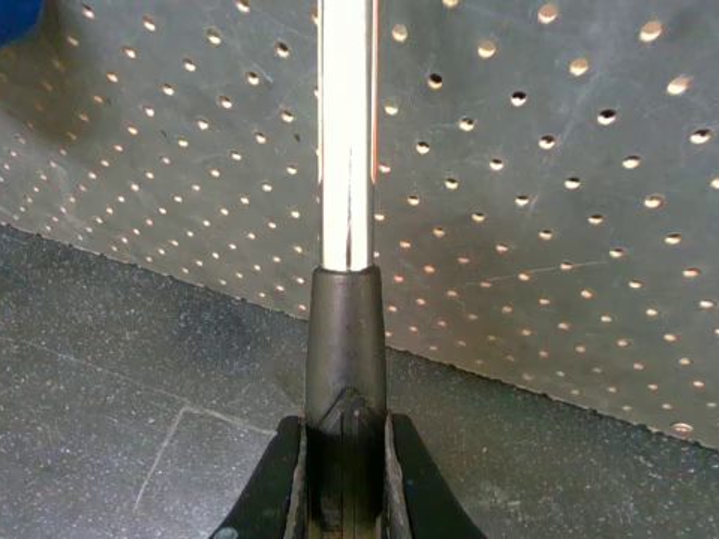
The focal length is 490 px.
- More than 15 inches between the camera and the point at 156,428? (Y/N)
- N
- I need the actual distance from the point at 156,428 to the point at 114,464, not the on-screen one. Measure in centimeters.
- About 2.8 centimeters, straight-line.
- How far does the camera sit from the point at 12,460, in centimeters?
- Approximately 26.2 centimeters.
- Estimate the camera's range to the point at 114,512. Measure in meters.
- It's 0.251 meters away.
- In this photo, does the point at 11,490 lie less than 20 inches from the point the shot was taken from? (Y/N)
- Y
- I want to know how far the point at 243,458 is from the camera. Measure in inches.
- Looks like 10.3 inches.
